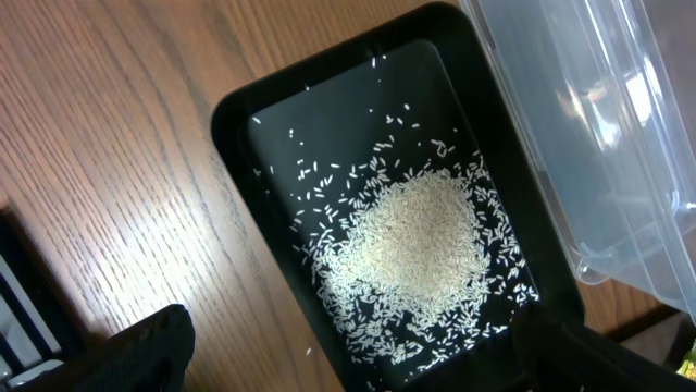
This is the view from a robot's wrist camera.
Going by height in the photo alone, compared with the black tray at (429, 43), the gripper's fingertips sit lower.
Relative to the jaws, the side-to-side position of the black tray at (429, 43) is 0.059 meters to the right.
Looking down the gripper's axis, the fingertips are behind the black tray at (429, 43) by 0.217 meters.
